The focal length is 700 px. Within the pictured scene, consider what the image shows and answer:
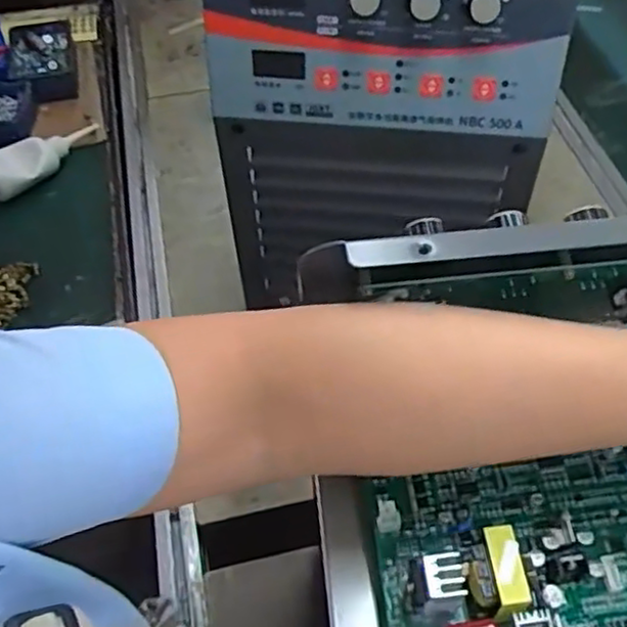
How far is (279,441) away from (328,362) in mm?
39

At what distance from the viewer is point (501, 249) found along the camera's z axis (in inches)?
11.45

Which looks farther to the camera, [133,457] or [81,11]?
[81,11]

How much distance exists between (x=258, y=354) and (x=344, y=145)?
1.065 feet

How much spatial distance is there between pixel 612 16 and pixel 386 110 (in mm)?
1095

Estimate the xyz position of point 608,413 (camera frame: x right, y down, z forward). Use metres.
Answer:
(0.118, 0.040, 0.277)

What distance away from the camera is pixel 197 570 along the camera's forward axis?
0.68 m

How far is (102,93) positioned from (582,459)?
99.7 centimetres

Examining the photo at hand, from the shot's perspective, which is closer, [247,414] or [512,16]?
[247,414]

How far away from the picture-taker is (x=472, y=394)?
279 millimetres

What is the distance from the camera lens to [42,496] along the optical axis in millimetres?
249

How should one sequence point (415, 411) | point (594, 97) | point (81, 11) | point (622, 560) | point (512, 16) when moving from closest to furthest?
point (415, 411), point (622, 560), point (512, 16), point (594, 97), point (81, 11)

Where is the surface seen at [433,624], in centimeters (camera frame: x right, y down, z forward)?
(5.4, 14.0, 31.8)

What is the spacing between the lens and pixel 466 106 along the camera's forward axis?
1.697ft

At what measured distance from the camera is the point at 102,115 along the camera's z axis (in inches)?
42.40

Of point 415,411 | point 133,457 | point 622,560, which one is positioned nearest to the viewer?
point 133,457

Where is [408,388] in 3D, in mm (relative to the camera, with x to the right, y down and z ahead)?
(38, 30, 279)

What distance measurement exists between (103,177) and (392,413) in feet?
2.68

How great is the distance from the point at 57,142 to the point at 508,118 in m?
0.73

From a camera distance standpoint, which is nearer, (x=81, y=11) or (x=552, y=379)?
(x=552, y=379)

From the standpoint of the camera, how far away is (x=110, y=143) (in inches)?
41.13

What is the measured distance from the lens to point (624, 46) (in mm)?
1363

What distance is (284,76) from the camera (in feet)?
1.72
